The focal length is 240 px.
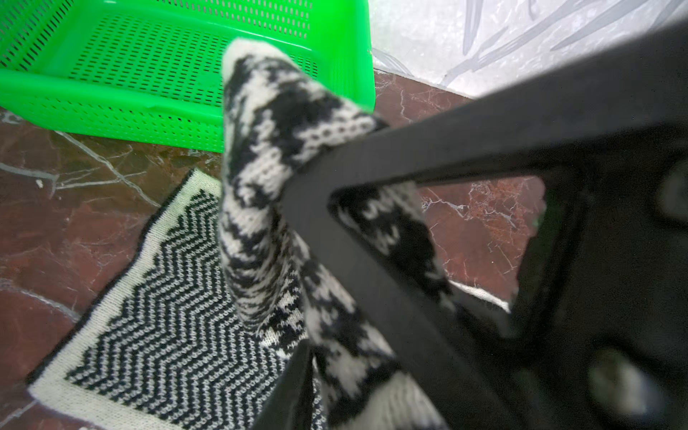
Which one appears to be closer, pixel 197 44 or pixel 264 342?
pixel 264 342

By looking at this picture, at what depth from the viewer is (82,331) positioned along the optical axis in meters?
0.195

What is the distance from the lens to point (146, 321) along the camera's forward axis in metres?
0.206

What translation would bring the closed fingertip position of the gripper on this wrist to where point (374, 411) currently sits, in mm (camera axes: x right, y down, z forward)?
(7, -7, -38)

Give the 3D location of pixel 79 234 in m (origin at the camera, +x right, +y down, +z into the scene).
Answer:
(-0.241, 0.018, 0.220)

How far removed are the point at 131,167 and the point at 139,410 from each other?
20.9 centimetres

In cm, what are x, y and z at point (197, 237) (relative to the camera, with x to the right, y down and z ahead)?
(-14.4, 2.2, 23.9)

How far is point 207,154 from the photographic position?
0.278 m

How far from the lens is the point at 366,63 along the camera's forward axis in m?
0.252

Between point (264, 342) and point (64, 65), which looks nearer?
point (264, 342)

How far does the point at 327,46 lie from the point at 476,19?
23.3 cm

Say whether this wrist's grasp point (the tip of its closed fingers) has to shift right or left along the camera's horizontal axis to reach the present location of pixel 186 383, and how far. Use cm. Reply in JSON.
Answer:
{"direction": "left", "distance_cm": 12.8}

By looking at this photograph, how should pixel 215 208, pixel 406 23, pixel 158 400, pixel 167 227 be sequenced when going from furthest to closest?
pixel 406 23, pixel 215 208, pixel 167 227, pixel 158 400

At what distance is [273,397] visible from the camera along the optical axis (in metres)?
0.066

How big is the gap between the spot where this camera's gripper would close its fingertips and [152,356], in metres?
0.197

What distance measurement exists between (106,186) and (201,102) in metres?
0.131

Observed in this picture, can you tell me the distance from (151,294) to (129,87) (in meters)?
0.225

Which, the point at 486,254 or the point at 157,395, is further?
the point at 486,254

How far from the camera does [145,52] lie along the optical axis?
11.74 inches

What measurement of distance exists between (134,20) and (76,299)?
0.323 meters

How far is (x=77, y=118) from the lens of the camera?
0.211 meters

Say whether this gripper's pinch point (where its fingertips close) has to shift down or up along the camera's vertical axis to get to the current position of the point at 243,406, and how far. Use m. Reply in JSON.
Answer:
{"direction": "down", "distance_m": 0.100}

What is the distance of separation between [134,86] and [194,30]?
118mm

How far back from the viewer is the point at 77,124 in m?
0.221

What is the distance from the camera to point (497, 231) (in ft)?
1.119

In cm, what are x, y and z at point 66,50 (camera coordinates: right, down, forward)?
(-31.3, -17.4, 27.2)

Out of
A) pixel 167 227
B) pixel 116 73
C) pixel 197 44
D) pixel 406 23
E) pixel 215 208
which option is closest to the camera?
pixel 167 227
